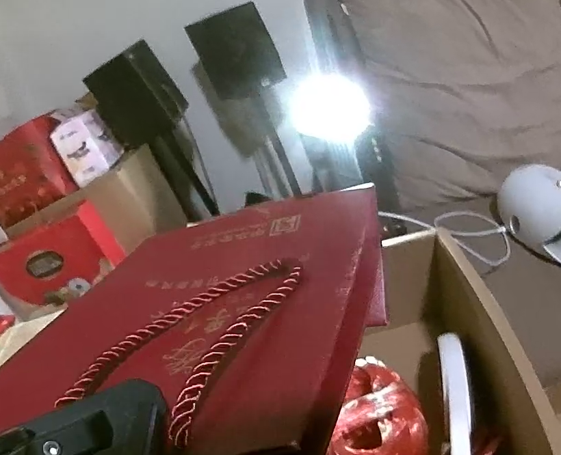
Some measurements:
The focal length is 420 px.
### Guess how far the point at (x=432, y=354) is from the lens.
Around 40.6 cm.

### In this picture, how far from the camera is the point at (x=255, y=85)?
Around 101.1 cm.

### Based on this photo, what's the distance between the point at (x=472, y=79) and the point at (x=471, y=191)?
Around 23.6 cm.

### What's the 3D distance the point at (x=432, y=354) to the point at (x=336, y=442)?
Around 19.6 cm.

